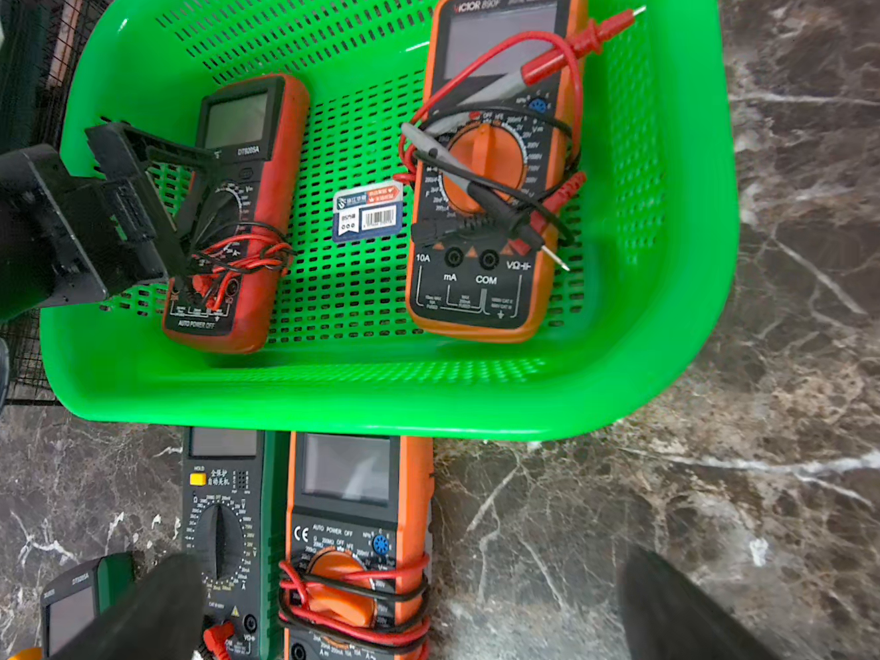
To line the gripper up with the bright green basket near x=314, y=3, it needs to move 64 mm left.
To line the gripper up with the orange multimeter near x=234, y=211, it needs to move 121 mm left.
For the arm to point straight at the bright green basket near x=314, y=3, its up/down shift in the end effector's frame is 133 mm up.
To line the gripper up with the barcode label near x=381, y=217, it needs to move 20 mm left.
